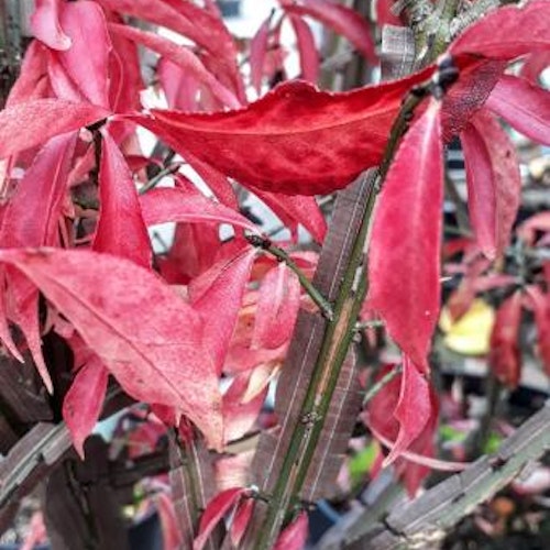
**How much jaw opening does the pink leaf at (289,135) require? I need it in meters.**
About 0.021 metres.

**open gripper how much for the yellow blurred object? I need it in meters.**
About 0.030 metres.

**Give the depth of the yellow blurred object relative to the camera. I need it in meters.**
About 0.685 metres.

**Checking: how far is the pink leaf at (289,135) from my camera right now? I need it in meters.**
About 0.258 metres.

